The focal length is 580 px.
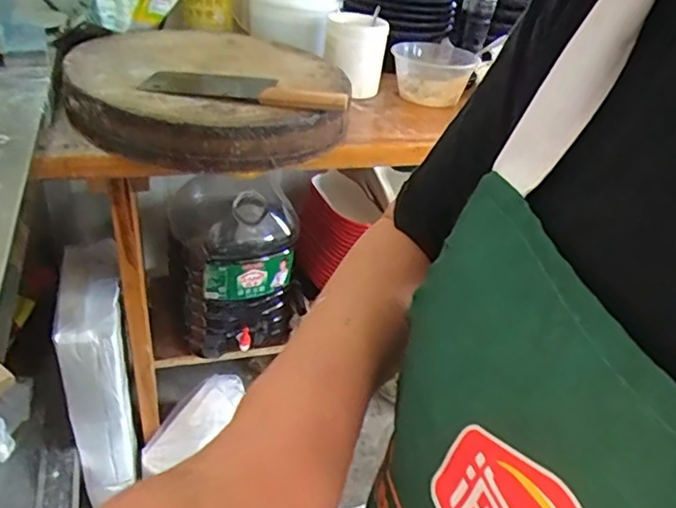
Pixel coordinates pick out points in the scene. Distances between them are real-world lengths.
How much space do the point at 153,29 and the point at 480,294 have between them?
3.353 feet

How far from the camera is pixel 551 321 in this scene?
0.575 ft

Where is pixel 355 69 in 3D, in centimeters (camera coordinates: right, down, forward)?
(3.4, -35.4, 110.9)

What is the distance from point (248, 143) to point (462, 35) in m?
0.675

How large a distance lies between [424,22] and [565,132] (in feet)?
3.541

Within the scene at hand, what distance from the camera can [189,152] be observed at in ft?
2.471

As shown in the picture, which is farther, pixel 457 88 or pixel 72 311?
pixel 457 88

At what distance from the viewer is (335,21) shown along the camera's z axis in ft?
3.640

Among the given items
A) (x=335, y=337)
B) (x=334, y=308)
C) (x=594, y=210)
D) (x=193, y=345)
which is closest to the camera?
(x=594, y=210)

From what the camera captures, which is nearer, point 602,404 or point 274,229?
point 602,404

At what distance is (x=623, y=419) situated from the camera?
0.143m

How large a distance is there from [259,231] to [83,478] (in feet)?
1.771

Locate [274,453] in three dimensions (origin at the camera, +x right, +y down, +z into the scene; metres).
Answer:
(-0.022, 0.069, 0.199)

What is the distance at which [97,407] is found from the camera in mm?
959

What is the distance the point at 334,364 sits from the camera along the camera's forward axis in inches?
9.72

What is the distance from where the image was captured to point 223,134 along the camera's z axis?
754 millimetres

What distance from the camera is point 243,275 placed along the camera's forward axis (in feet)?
3.726

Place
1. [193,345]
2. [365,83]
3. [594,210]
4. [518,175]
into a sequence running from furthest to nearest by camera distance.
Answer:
[193,345] → [365,83] → [518,175] → [594,210]

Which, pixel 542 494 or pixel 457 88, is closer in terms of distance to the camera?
pixel 542 494

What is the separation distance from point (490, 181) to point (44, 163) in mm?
673

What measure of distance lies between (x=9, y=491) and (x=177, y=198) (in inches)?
24.86

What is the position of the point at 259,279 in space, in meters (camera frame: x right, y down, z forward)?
(-0.159, 0.051, 1.165)

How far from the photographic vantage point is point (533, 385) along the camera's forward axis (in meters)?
0.171
